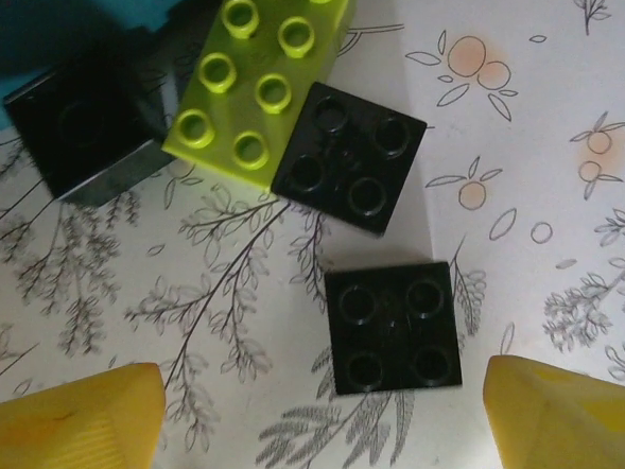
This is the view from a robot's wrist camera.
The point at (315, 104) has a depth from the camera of 0.104 metres.
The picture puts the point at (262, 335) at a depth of 0.125 metres.
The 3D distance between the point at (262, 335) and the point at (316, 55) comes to 0.081 metres.
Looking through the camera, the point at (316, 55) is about 0.108 metres away.
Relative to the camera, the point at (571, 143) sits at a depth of 0.120 metres.
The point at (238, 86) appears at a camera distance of 0.108 metres.
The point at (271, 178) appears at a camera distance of 0.108 metres.
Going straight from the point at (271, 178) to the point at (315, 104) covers 0.022 metres.
